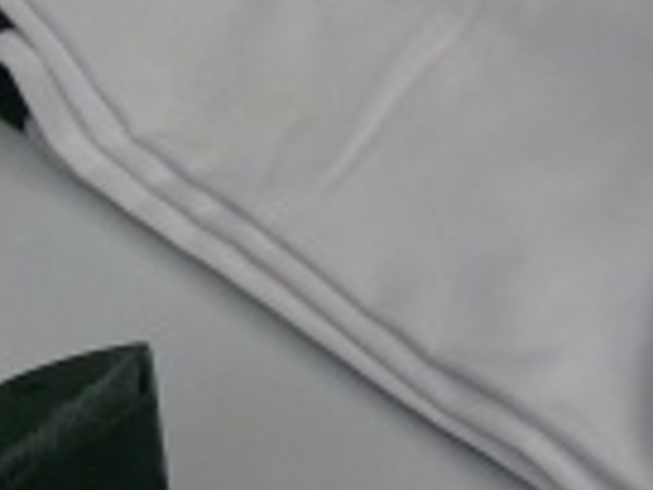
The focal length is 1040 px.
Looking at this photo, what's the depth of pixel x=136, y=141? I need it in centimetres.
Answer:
26.5 cm
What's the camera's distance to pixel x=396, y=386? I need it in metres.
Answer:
0.216 m
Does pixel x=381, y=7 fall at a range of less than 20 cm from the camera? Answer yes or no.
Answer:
no
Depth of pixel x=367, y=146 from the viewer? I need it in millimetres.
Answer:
259 mm
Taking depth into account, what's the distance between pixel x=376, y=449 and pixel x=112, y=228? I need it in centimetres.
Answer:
8.4 cm
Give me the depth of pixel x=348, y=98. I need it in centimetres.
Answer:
27.2 cm
